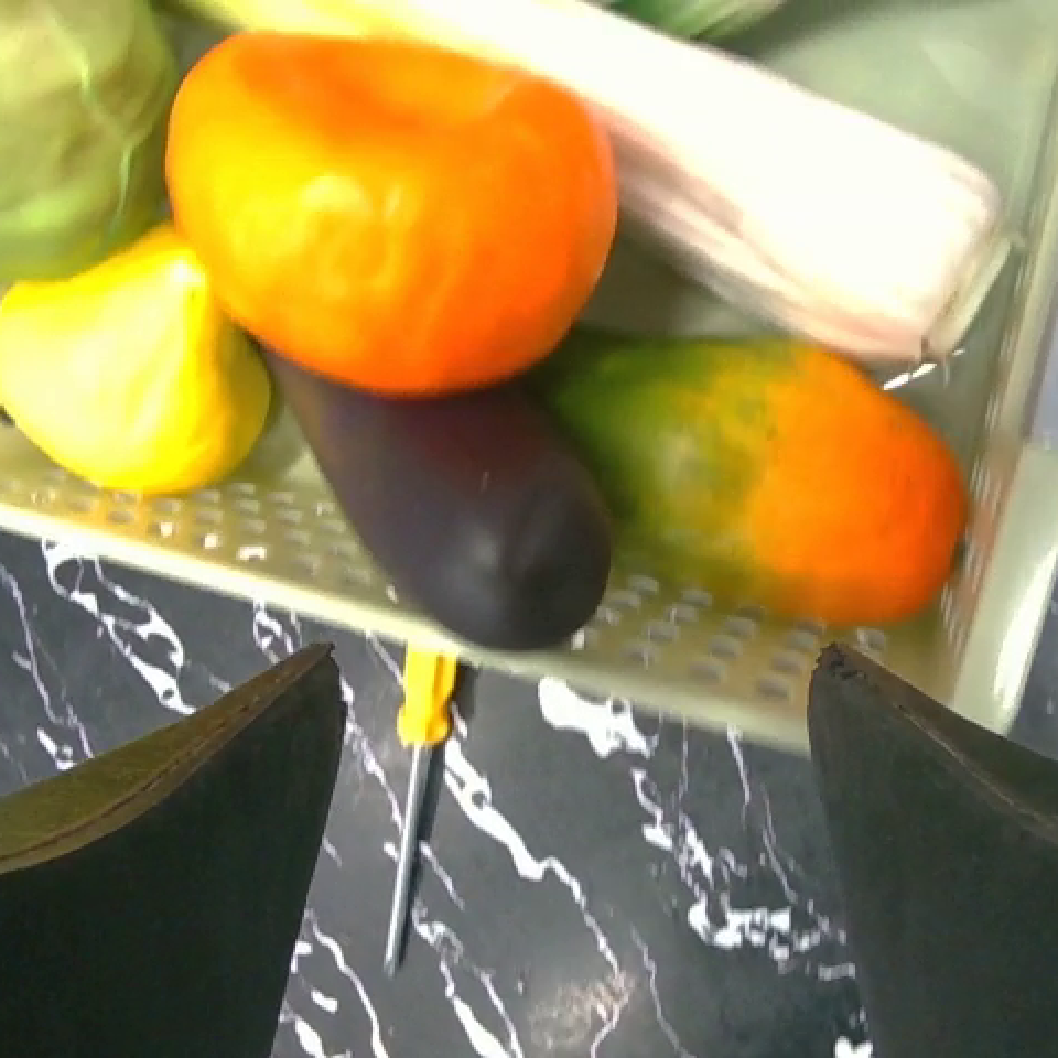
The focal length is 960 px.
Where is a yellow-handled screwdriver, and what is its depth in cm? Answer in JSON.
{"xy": [424, 732], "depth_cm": 30.1}
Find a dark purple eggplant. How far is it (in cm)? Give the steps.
Location: (477, 512)
Opposite edges: (360, 538), (541, 407)
Apparent size = √((541 - 360)² + (538 - 407)²) = 223 px
Real size ≈ 4.6 cm
Depth = focal length × real size / apparent size = 960 × 4.6 / 223 = 19.8 cm
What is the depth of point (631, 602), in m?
0.229
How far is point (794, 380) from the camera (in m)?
0.210
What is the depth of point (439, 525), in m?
0.184
